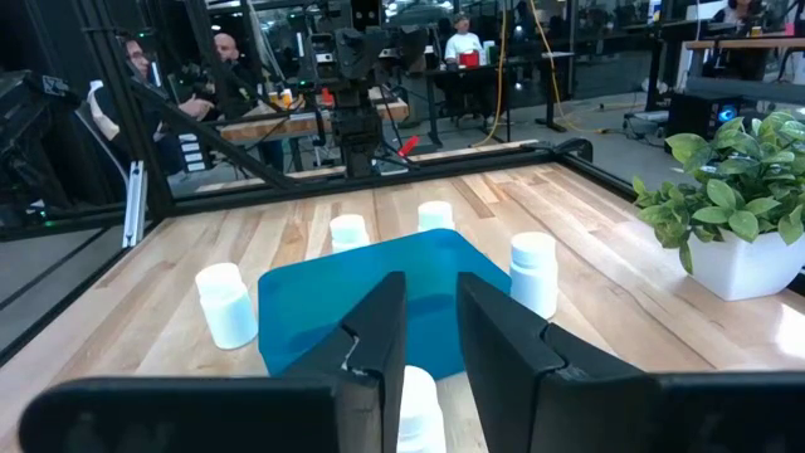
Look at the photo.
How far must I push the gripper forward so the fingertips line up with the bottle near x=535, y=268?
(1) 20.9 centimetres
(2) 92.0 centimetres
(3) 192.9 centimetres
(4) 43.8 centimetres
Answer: (1)
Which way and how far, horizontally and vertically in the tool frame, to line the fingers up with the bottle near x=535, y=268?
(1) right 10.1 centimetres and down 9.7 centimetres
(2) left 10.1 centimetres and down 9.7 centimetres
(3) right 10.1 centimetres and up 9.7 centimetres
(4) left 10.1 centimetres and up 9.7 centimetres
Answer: (1)
